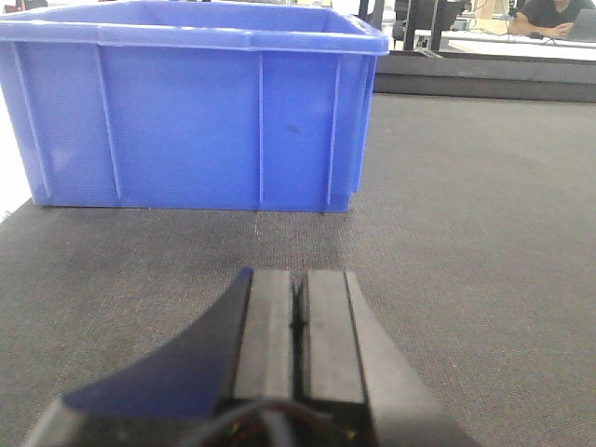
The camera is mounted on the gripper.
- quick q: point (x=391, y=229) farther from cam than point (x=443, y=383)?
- yes
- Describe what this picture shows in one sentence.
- A gripper points across a dark grey surface toward a blue bin, with a person at a laptop partly visible in the background.
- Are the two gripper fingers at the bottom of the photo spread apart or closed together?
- They are closed together, with only a thin gap between them.
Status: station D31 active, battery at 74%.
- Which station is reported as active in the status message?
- Station D31
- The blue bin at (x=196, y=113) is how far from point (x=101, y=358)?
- About 8.7 inches apart.
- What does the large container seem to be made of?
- It seems to be made of plastic.
